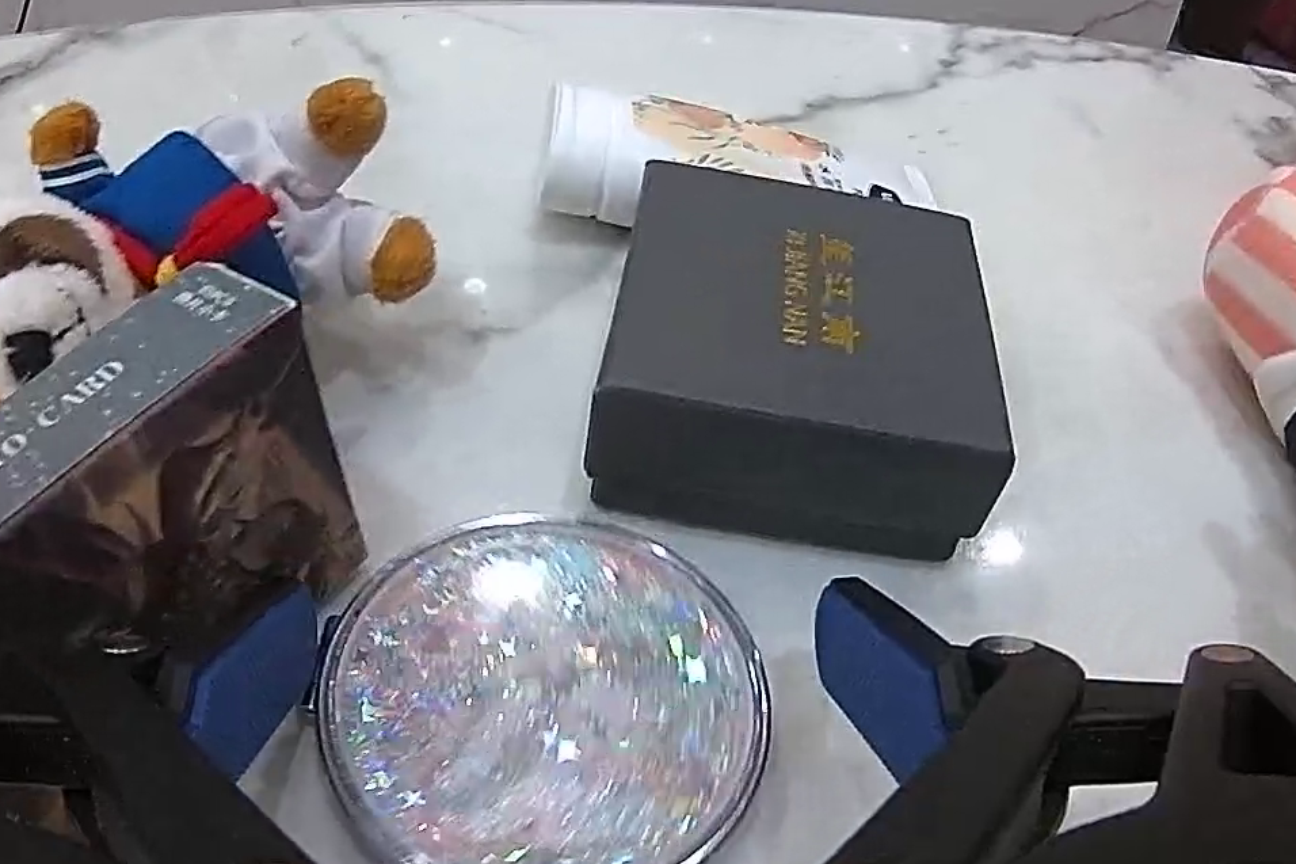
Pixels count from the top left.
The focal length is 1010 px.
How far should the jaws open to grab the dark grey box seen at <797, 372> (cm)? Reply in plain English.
A gripper closing on the dark grey box seen at <797, 372> needs an opening of about 7.3cm.
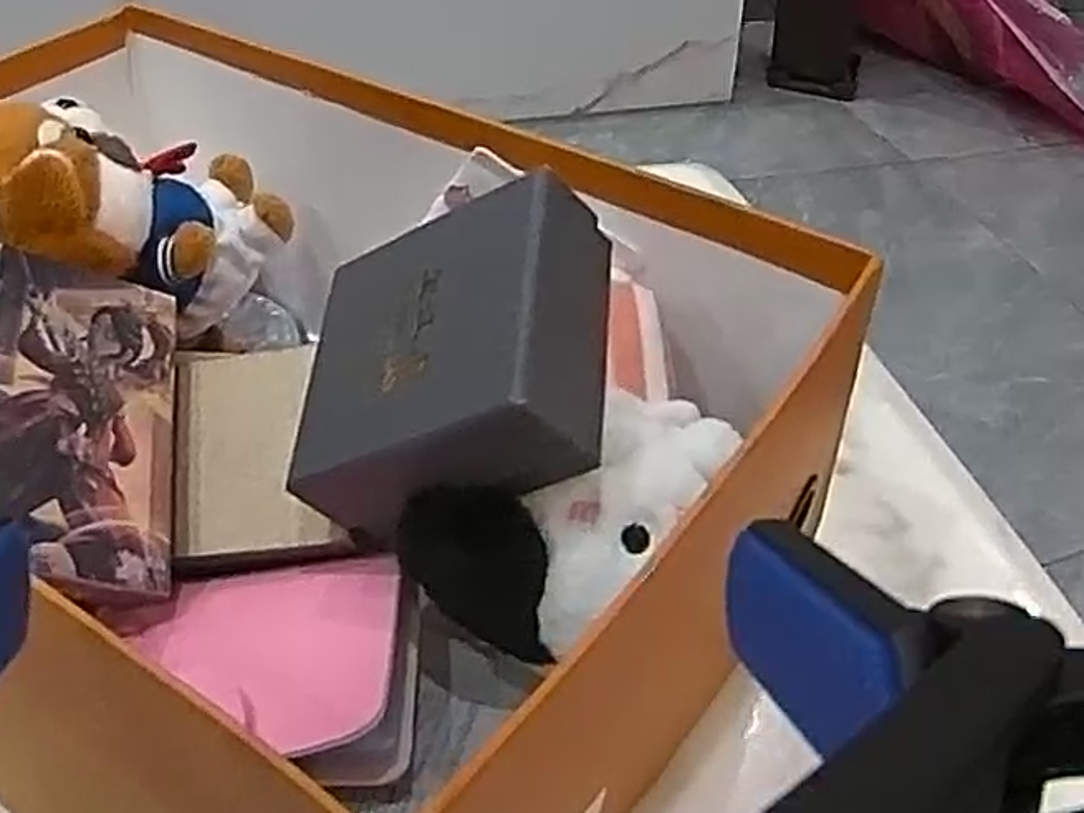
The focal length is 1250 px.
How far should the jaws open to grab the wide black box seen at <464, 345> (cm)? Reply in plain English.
A gripper closing on the wide black box seen at <464, 345> needs an opening of about 8.2cm.
